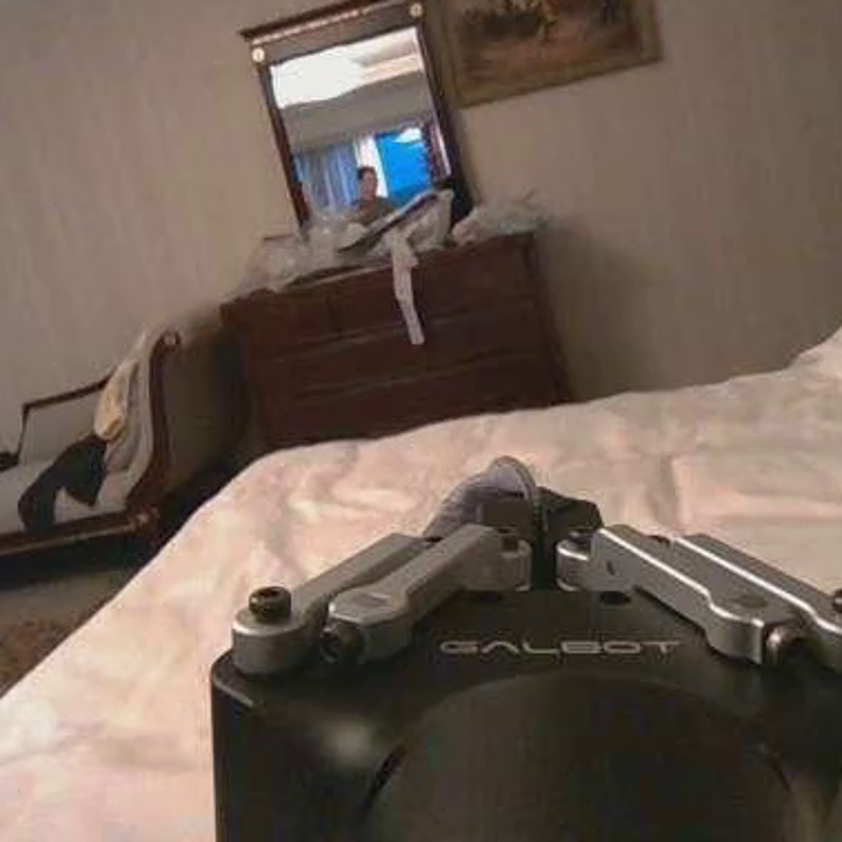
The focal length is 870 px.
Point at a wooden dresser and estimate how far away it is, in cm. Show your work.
Pixel: (336, 369)
Edge pixels: (250, 380), (549, 315)
Apparent size = sqrt((549 - 250)^2 + (380 - 315)^2) = 306 px
True size: about 113.3 cm
Distance = focal length * true size / apparent size = 870 * 113.3 / 306 = 322.1 cm
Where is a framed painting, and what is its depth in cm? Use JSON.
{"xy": [545, 3], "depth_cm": 340.3}
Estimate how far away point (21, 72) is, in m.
3.67
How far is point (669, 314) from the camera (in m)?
3.55
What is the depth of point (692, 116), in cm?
342.8
